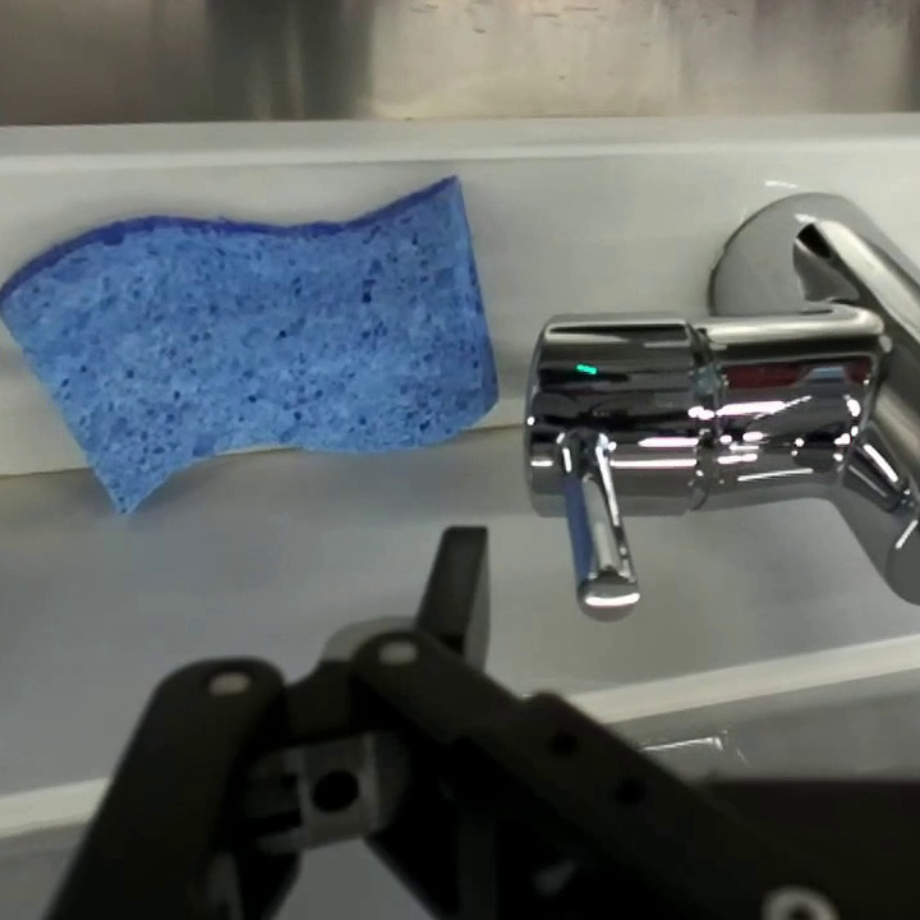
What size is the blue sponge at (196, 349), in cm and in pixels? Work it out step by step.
Physical size ≈ 10.4 cm
Edges: (43, 385), (477, 286)
Size in pixels = sqrt((477 - 43)^2 + (385 - 286)^2) = 445 px
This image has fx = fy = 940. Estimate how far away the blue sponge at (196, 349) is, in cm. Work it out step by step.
Depth = focal length * physical size / size in pixels = 940 * 10.4 / 445 = 22.0 cm
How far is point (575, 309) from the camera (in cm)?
27.2
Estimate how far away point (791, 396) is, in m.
0.209
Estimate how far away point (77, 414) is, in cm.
22.3
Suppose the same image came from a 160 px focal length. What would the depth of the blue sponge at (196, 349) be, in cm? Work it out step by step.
Depth = focal length * physical size / size in pixels = 160 * 10.4 / 445 = 3.7 cm
